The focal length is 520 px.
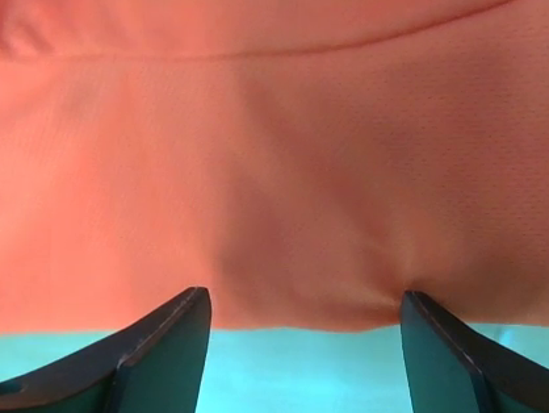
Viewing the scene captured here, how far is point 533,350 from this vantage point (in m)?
0.139

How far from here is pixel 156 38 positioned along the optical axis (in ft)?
0.493

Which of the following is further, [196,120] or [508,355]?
[196,120]

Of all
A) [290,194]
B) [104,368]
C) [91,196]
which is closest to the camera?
[104,368]

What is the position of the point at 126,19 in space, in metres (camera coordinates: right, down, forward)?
(-0.041, -0.052, 0.151)

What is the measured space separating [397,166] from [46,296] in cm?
14.7

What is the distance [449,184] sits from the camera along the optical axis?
131 millimetres

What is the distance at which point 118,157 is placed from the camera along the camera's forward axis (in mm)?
169

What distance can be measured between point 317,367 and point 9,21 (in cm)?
14.5

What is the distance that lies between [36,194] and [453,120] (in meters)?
0.142

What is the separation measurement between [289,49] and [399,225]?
5.5cm

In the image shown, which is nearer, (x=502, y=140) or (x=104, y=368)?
(x=104, y=368)

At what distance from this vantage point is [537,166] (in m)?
0.121

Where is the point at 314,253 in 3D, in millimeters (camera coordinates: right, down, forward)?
(12, 14, 153)

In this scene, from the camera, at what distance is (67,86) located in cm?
16.5

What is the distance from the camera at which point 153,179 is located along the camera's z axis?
16.7 centimetres

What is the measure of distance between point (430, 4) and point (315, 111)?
38mm

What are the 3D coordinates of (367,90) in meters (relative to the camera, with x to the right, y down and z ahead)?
(0.024, -0.029, 0.131)

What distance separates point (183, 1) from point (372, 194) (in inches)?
2.85

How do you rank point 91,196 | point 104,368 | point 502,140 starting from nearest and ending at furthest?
point 104,368, point 502,140, point 91,196

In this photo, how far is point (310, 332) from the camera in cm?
16.7

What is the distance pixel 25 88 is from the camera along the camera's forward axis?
0.557ft

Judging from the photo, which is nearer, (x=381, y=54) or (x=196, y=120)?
(x=381, y=54)
